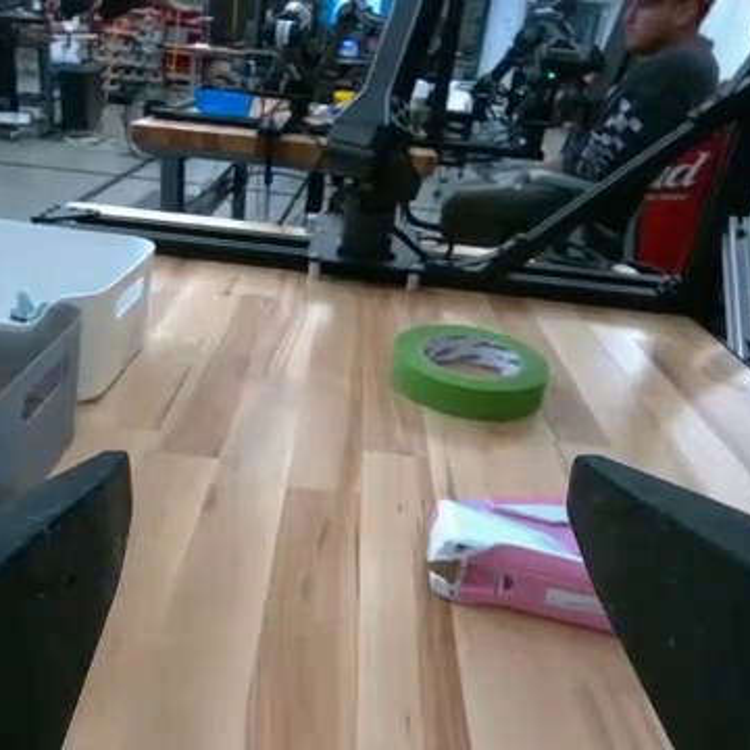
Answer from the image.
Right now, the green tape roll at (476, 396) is 399 millimetres from the gripper tips.
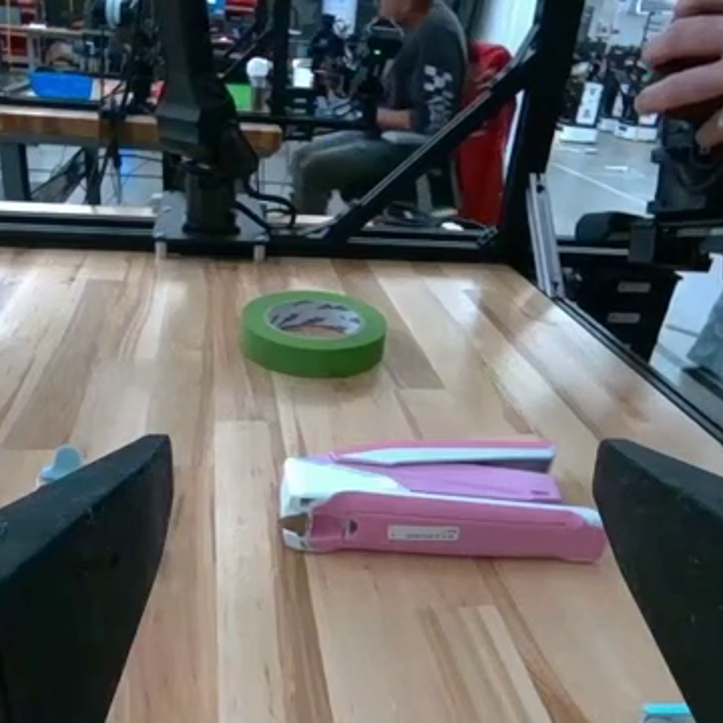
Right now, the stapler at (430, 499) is 231 millimetres from the gripper tips.
